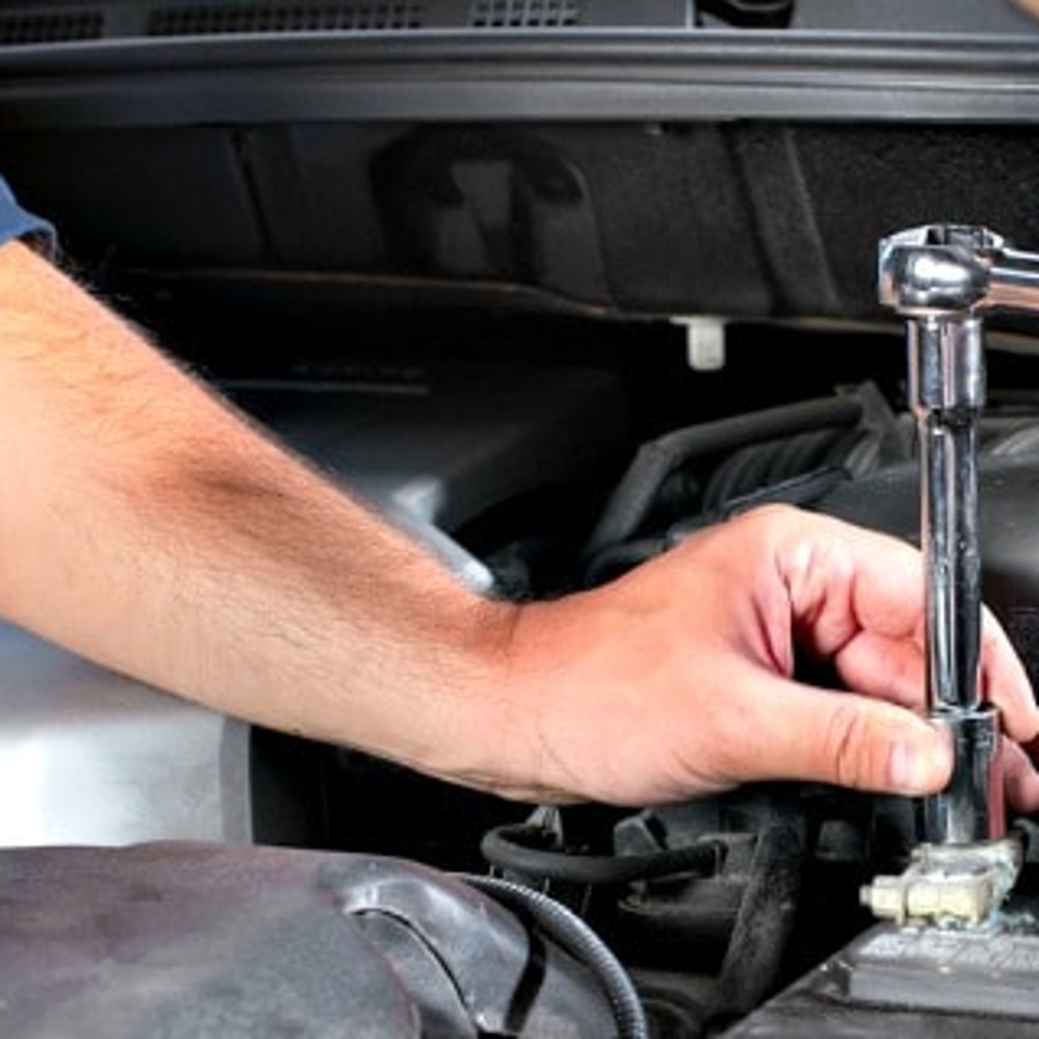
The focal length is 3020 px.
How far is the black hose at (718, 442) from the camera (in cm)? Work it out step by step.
Opposite edges: (583, 550), (867, 402)
Actual size: about 15.4 cm
Size in pixels = sqrt((867 - 583)^2 + (550 - 402)^2) = 320 px
Distance from the camera = focal length * actual size / size in pixels = 3020 * 15.4 / 320 = 145.3 cm
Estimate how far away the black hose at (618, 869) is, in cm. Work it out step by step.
Opposite edges: (480, 848), (714, 868)
Actual size: about 9.5 cm
Size in pixels = sqrt((714 - 480)^2 + (868 - 848)^2) = 235 px
Distance from the camera = focal length * actual size / size in pixels = 3020 * 9.5 / 235 = 122.1 cm
